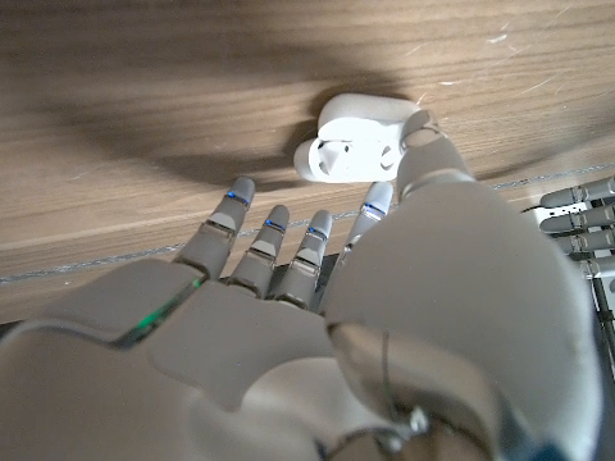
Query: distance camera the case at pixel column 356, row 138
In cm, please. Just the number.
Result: 13.2
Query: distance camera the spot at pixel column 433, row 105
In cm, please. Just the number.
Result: 15.5
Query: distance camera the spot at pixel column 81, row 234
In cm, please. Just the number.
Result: 20.6
